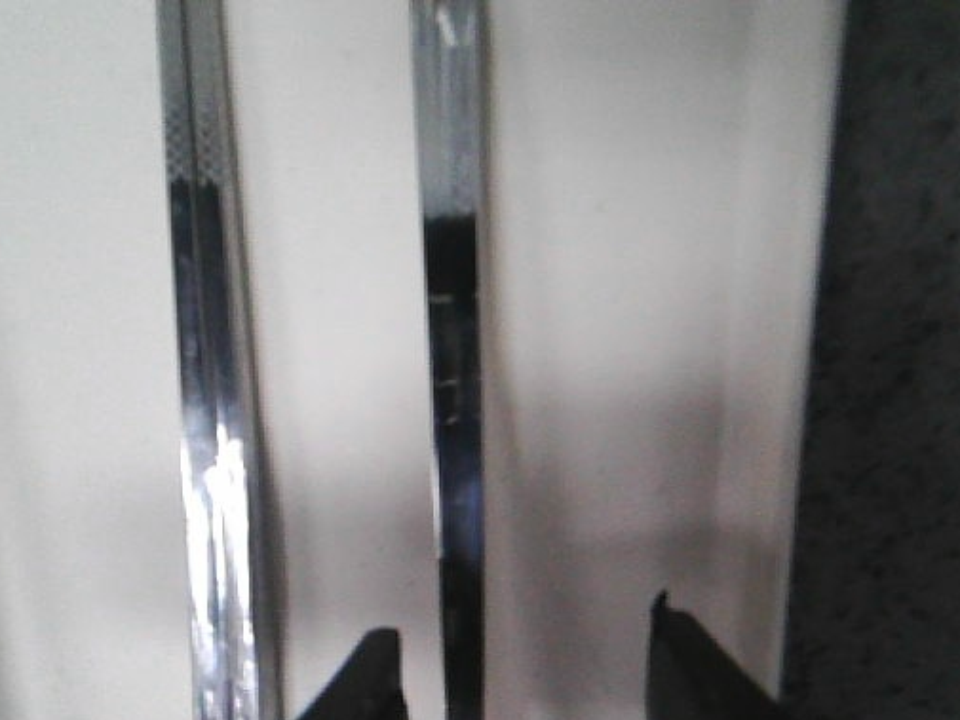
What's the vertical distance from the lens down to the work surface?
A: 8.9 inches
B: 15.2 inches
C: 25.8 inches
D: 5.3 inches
D
